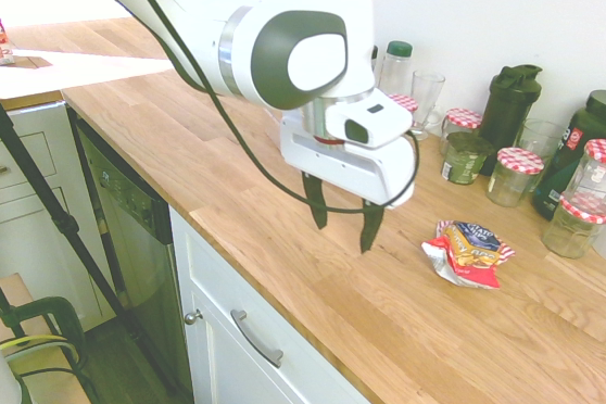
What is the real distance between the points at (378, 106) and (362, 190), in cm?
10.0
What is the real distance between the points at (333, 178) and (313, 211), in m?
0.093
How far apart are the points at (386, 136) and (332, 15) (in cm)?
12.8
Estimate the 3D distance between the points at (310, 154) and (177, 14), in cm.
22.4
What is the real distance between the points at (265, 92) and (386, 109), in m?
0.150
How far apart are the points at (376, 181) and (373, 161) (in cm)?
2.4
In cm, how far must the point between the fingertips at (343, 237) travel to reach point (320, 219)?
4.3
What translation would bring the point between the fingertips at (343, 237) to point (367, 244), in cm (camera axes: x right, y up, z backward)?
2.8, -0.8, 4.3
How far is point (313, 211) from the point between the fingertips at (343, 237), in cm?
5.8
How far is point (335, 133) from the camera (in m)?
0.470
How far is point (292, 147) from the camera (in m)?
0.574
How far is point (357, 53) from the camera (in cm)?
43.5
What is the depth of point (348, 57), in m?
0.406
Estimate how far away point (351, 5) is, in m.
0.407
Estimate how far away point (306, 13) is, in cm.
36.5
